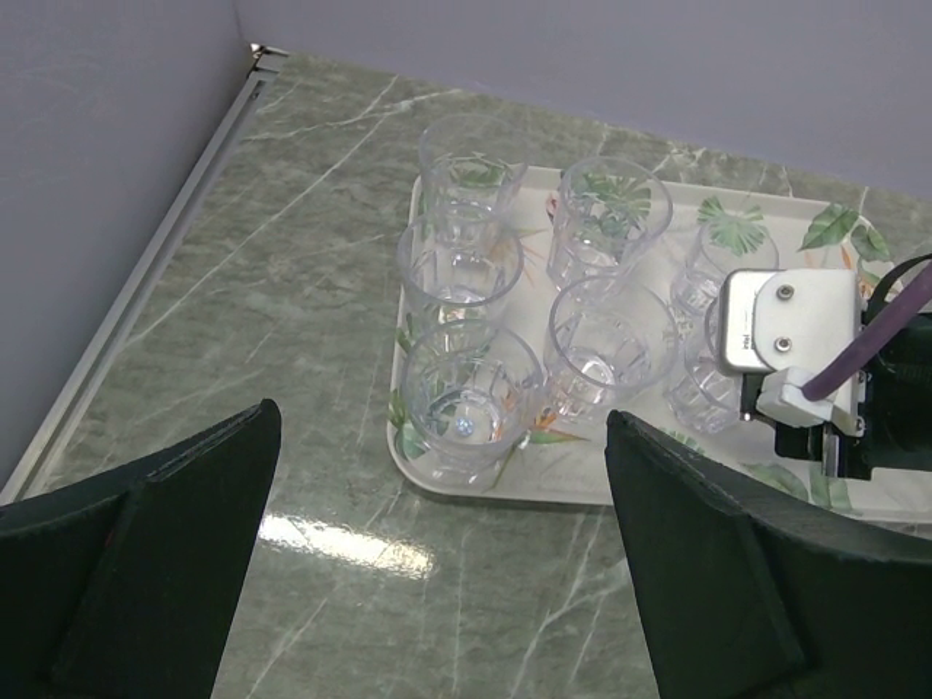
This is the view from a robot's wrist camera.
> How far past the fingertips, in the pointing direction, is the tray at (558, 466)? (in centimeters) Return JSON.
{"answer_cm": 11.8}
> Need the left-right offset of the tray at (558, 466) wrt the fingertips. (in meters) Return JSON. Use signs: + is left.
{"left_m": -0.072}
